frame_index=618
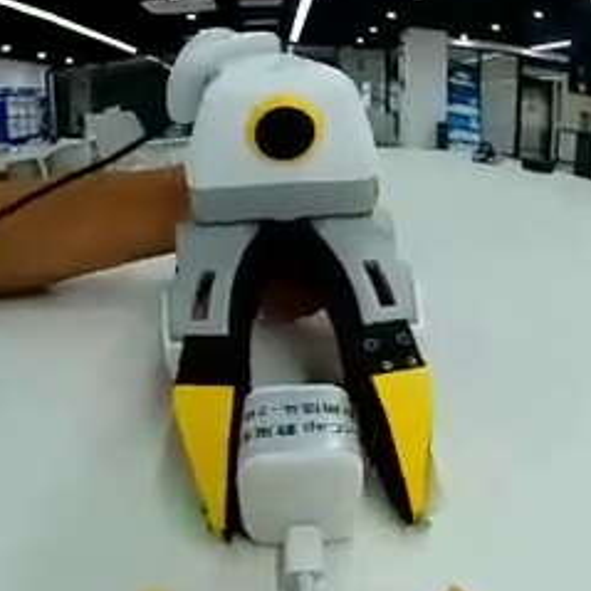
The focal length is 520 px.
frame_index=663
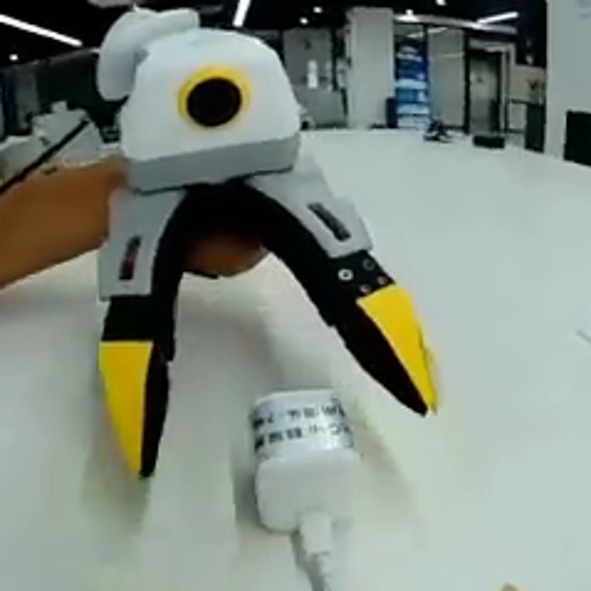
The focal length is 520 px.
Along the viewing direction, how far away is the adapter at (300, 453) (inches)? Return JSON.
{"estimate_in": 6.4}
